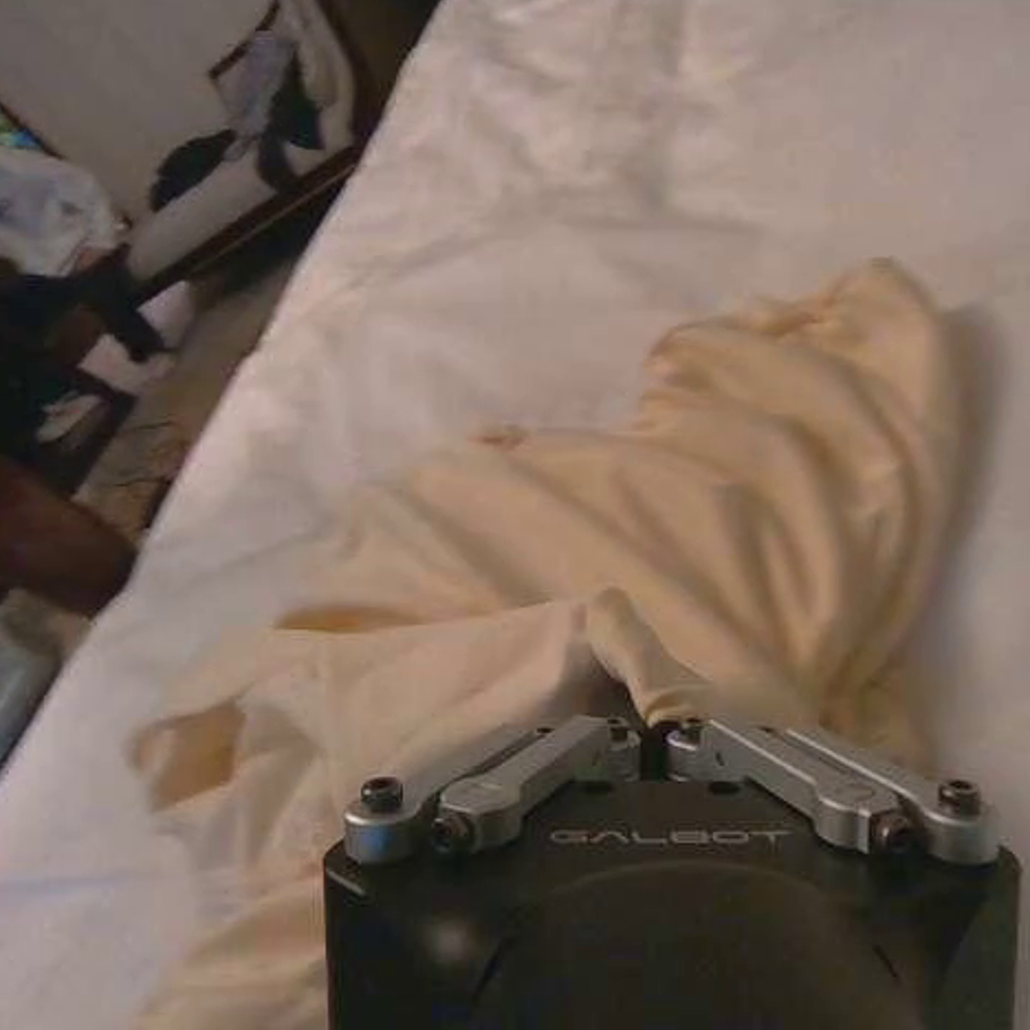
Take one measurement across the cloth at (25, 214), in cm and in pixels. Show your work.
Real size ≈ 42.4 cm
Edge pixels: (16, 262), (39, 152)
Size in pixels = √((39 - 16)² + (262 - 152)²) = 112 px
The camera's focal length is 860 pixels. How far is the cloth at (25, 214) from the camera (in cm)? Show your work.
Distance = focal length · real size / size in pixels = 860 · 42.4 / 112 = 325.6 cm
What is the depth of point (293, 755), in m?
0.318
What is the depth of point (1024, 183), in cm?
39.4
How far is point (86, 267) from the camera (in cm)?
333.6
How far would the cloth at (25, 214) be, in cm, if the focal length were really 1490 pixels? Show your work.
Distance = focal length · real size / size in pixels = 1490 · 42.4 / 112 = 564.1 cm
